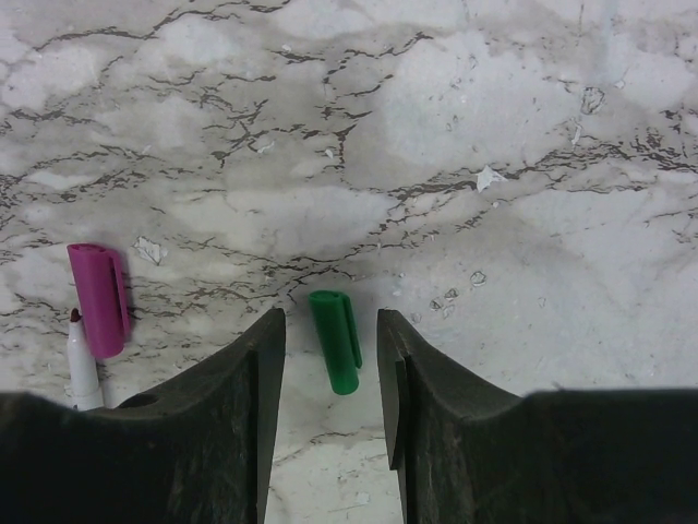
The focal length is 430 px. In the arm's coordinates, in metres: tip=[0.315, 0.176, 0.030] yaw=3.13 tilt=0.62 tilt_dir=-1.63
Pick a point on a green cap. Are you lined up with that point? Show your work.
Green cap: pixel (331, 306)
Spot straight below the gripper: (331, 311)
Error right in the picture ~ 0.000 m
Error up in the picture ~ 0.003 m
Picture right, in the arm's axes = (cos(yaw), sin(yaw)) = (cos(3.13), sin(3.13)) = (-1.000, 0.012)
Picture up, in the arm's axes = (-sin(yaw), cos(yaw)) = (-0.012, -1.000)
Move = error right * picture right + error up * picture up = 0.000 * (-1.000, 0.012) + 0.003 * (-0.012, -1.000) = (0.000, -0.003) m
New position = tip + move = (0.315, 0.176) + (0.000, -0.003) = (0.315, 0.173) m
Length of the move = sqrt(0.000**2 + (-0.003)**2) = 0.003 m
Lined up (within 0.02 m)? 0.003 < 0.02, so yes
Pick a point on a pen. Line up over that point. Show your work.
Pen: pixel (81, 362)
Spot straight below the gripper: (331, 311)
Error right in the picture ~ -0.093 m
Error up in the picture ~ -0.019 m
Picture right, in the arm's axes = (cos(yaw), sin(yaw)) = (cos(3.13), sin(3.13)) = (-1.000, 0.012)
Picture up, in the arm's axes = (-sin(yaw), cos(yaw)) = (-0.012, -1.000)
Move = error right * picture right + error up * picture up = -0.093 * (-1.000, 0.012) + (-0.019) * (-0.012, -1.000) = (0.093, 0.018) m
New position = tip + move = (0.315, 0.176) + (0.093, 0.018) = (0.408, 0.194) m
Length of the move = sqrt(0.093**2 + 0.018**2) = 0.095 m
Lined up already (within 0.02 m)? 0.095 >= 0.02, so no
